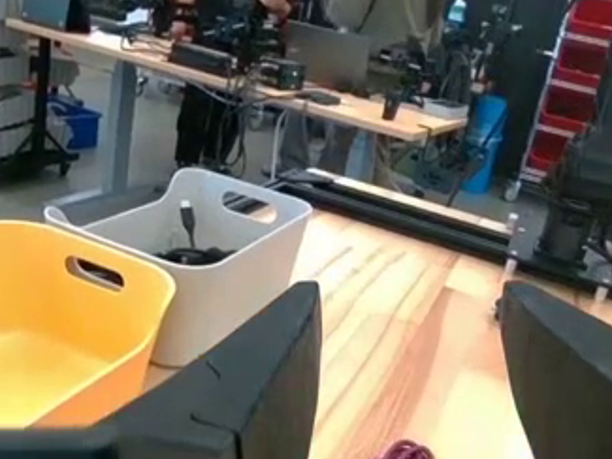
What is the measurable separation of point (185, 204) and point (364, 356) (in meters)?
0.225

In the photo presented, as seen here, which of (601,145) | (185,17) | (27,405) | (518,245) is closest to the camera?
(27,405)

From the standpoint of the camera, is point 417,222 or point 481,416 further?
point 417,222

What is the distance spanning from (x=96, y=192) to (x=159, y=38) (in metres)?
0.795

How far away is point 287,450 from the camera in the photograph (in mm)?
80

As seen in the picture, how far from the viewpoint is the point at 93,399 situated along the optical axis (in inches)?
12.86

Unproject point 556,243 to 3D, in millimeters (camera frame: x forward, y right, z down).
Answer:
(709, 302, 17)

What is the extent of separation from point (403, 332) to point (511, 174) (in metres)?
4.067

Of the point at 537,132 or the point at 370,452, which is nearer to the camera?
the point at 370,452

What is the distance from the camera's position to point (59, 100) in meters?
3.225

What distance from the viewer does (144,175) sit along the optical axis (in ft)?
10.826

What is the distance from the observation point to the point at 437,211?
2.762 feet

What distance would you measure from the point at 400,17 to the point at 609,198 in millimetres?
1985

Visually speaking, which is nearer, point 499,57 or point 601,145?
point 601,145

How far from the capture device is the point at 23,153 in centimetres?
302.4

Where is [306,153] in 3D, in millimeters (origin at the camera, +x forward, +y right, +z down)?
(3059, 6, -385)

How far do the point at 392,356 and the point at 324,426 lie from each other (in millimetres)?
113

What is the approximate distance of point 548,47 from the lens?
4.166m

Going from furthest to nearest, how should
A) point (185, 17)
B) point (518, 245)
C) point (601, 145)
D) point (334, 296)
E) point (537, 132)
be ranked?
point (537, 132), point (185, 17), point (518, 245), point (601, 145), point (334, 296)

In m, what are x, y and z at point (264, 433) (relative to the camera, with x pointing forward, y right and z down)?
(0.068, -0.004, 0.022)

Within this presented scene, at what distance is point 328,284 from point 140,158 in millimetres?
2958

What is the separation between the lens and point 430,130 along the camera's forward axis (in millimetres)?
2006

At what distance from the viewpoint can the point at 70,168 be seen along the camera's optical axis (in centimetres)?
331.7
